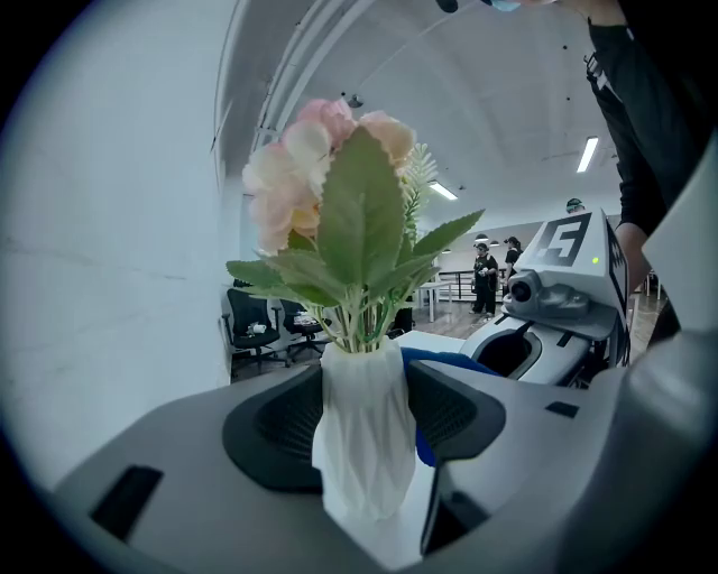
**Question:** Of the surface at (245,204) and the surface at (439,237), which is a longer way from the camera?
**Answer:** the surface at (245,204)

**Question:** Check whether the surface at (239,165) lies at a greater depth than the surface at (343,293). (yes/no)
**Answer:** yes

**Question:** Looking at this photo, what's the depth of the surface at (451,157)?
**Answer:** approximately 10 feet

**Question:** What is the distance between the camera and the surface at (236,303)?
**Answer:** approximately 6 feet

**Question:** distance from the surface at (239,165) to the surface at (451,157)?
**Answer:** approximately 14 feet

